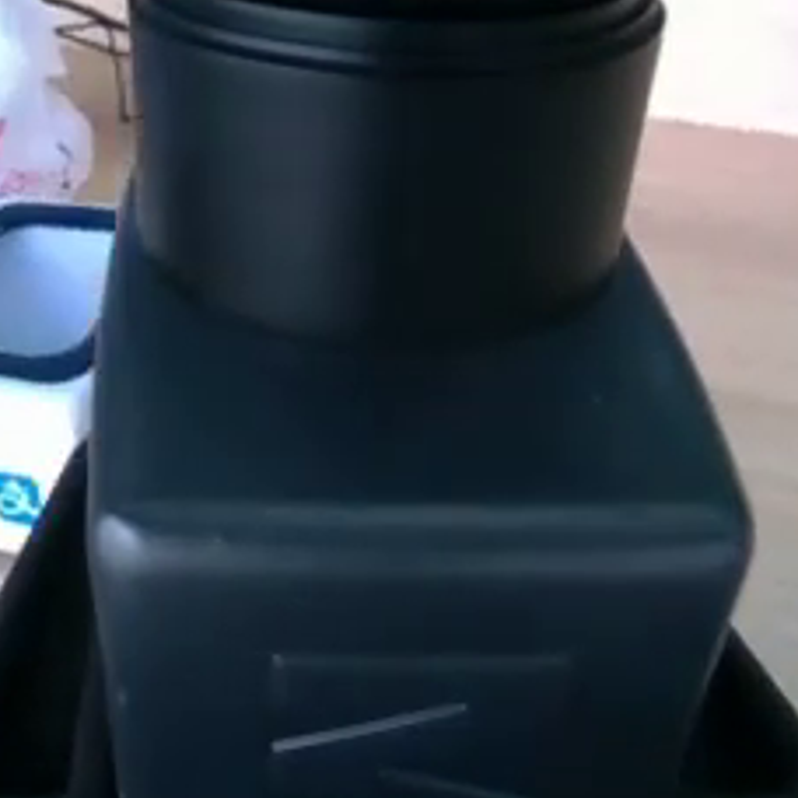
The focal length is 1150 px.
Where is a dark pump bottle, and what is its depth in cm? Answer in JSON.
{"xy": [421, 533], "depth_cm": 6.0}
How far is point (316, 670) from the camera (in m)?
0.064
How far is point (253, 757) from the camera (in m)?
0.068
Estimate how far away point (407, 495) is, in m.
0.061
